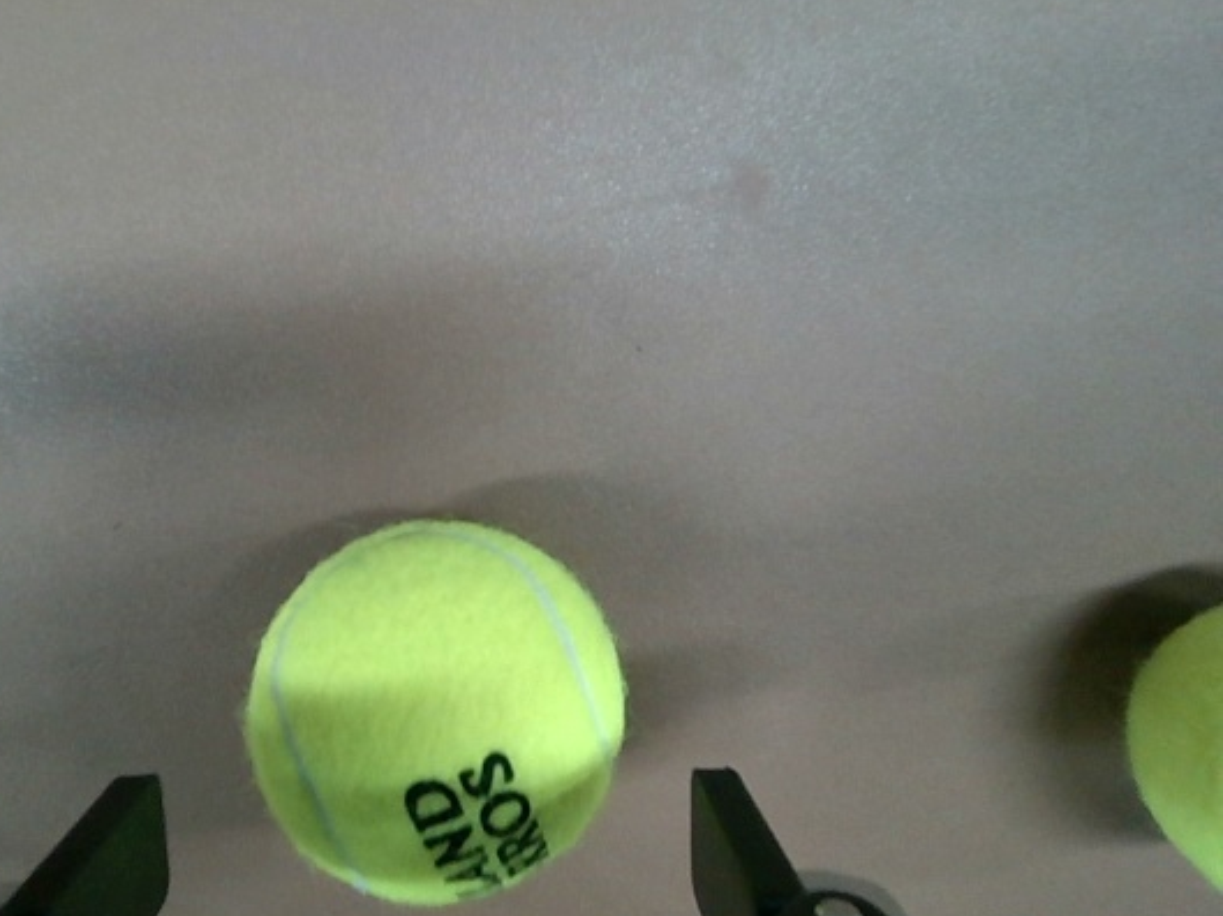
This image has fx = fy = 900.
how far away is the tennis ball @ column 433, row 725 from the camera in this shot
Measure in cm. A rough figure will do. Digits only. 13
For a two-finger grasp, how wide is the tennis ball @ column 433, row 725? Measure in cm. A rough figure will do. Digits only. 6
